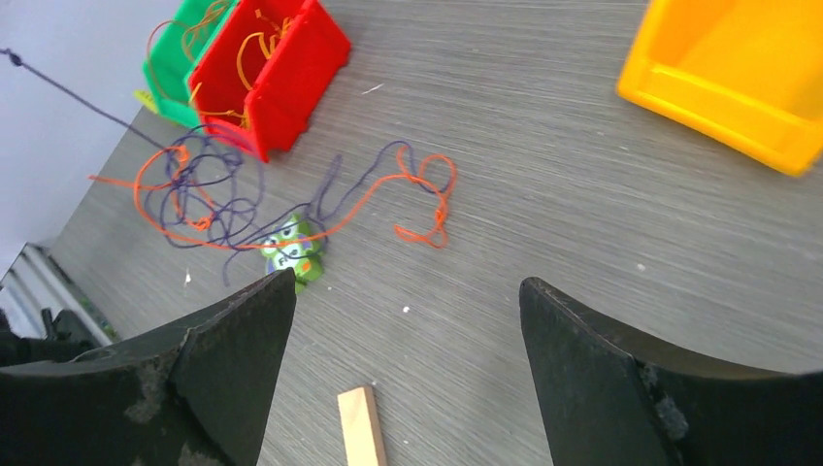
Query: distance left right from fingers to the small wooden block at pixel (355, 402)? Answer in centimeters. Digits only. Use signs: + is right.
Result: -4.1
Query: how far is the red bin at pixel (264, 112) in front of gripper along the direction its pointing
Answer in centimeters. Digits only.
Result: 27.5
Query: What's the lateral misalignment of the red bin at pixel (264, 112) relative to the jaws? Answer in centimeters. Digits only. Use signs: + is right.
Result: -14.6
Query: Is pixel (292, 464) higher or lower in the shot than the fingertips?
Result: lower
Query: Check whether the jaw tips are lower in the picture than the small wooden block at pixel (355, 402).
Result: no
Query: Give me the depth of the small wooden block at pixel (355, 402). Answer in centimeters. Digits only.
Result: 31.6
